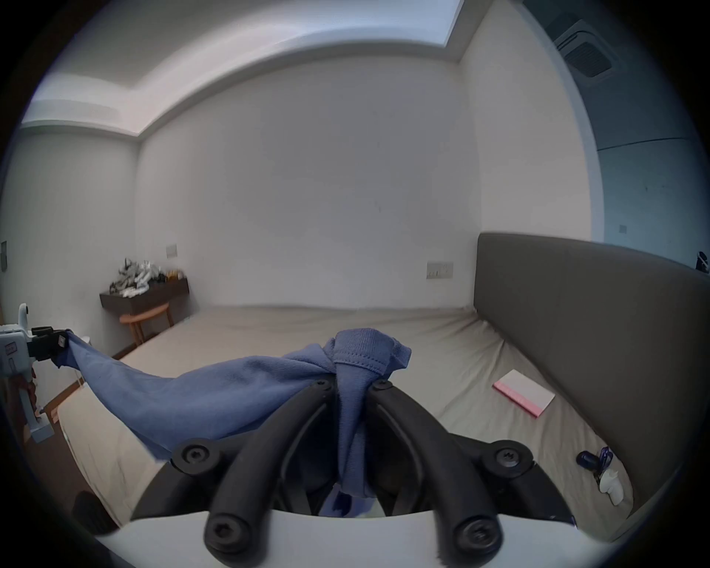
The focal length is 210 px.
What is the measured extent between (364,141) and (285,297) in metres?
1.151

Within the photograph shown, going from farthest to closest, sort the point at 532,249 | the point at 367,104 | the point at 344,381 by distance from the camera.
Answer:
the point at 367,104 → the point at 532,249 → the point at 344,381

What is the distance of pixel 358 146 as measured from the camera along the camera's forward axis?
3.673 ft

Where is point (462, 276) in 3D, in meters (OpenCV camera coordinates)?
(0.706, -0.052, 1.262)

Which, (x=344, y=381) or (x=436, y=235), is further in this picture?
(x=436, y=235)

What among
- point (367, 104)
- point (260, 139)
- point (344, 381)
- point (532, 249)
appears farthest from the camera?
point (260, 139)

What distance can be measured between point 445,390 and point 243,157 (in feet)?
5.750

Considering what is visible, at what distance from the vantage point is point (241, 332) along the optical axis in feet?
3.419

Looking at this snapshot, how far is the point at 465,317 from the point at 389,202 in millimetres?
829

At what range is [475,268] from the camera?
123.8 centimetres

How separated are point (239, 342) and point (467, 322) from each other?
1.236 m

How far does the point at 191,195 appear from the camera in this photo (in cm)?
126.0

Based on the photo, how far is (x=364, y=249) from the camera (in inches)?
50.21

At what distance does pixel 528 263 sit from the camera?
2.248 ft

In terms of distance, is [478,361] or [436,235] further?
[436,235]

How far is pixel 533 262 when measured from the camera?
2.126ft

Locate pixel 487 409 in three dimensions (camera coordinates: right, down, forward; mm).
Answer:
(404, 381, 482)

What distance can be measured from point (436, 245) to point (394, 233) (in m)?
0.280

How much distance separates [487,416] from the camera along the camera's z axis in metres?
0.457

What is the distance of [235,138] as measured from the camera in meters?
1.135

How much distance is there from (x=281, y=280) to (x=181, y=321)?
4.139ft

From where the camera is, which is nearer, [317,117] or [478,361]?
[478,361]

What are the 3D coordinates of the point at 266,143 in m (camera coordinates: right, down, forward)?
(-0.601, -0.957, 1.140)
